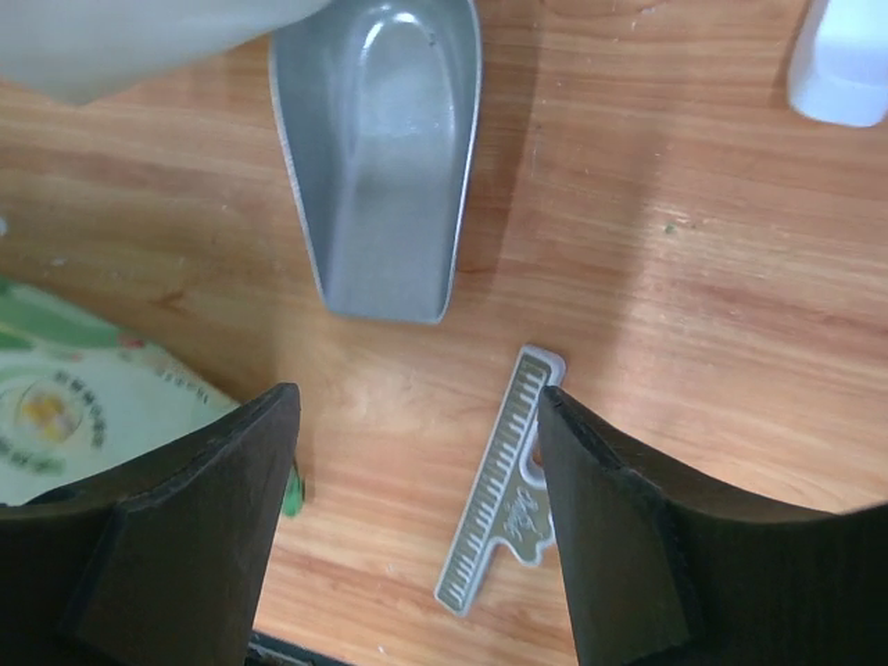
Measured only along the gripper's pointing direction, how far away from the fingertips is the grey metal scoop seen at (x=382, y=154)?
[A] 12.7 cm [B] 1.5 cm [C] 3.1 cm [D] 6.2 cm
A
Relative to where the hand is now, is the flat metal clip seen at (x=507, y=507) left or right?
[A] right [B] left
A
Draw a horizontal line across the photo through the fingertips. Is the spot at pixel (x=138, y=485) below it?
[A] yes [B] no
A
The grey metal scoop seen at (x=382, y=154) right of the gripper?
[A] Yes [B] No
B
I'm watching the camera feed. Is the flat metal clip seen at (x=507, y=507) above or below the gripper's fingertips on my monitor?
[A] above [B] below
B
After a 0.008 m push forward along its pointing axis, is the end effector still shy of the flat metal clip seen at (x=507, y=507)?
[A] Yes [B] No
A
